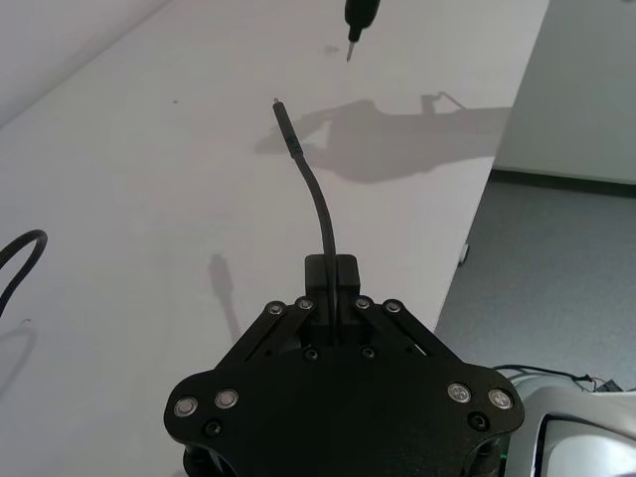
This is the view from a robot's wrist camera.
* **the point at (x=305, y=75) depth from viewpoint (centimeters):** 41
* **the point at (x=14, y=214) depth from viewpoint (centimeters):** 34
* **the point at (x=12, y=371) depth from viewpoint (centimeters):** 26
